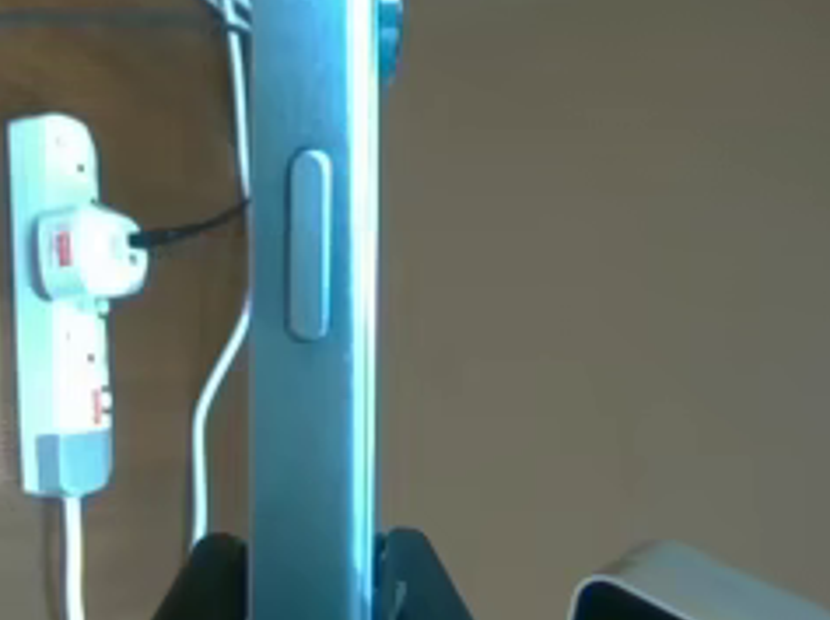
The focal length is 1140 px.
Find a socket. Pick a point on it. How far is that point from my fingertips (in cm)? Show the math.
Where the fingertips would meet: at (303, 594), depth ≈ 9.5 cm
Socket: at (50, 141), depth ≈ 62.2 cm
Ahead = object depth - fingertip depth = 62.2 - 9.5 = 52.7 cm
Right of the fingertips ≈ -14.4 cm
Down from the fingertips ≈ -6.1 cm
Straight-line distance = √(ahead² + right² + down²) = √(52.7² + (-14.4)² + (-6.1)²) = 55.0 cm
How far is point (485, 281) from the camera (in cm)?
94.4
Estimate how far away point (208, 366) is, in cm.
80.4
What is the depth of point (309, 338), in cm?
7.1
